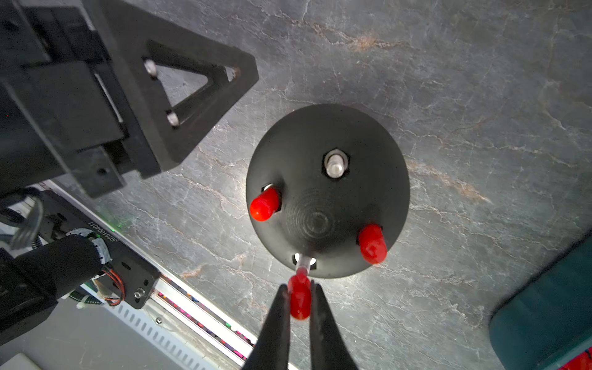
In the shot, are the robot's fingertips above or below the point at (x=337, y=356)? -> above
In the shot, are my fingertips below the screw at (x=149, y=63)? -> yes
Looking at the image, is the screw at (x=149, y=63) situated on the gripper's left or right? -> left
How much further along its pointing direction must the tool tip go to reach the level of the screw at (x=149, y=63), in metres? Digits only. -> 0.039
